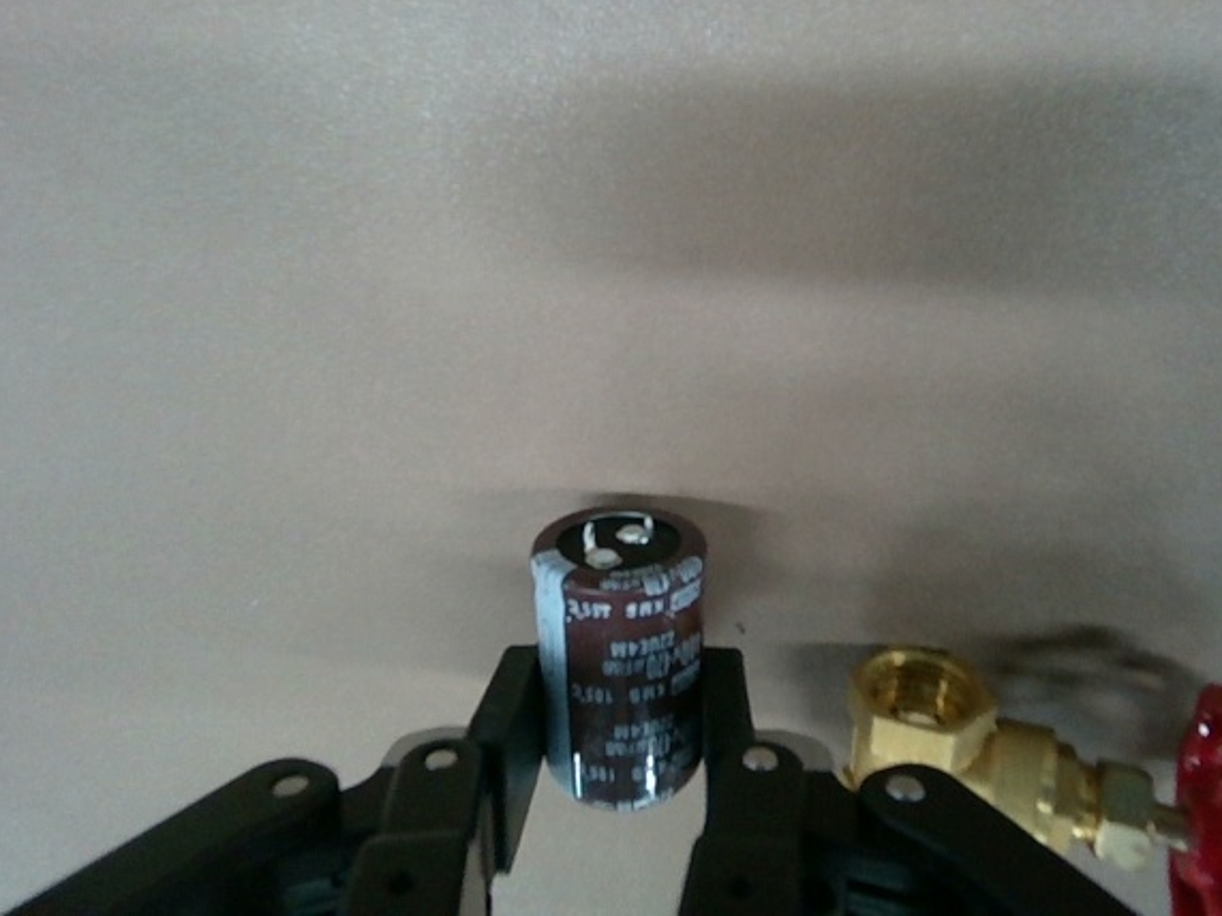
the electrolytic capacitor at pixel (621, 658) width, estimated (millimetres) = 27
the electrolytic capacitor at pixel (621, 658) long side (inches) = 2.0
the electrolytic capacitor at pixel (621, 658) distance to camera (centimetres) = 13.4
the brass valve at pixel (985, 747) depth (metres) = 0.148
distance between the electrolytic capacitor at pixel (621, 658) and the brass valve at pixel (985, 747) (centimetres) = 6.9
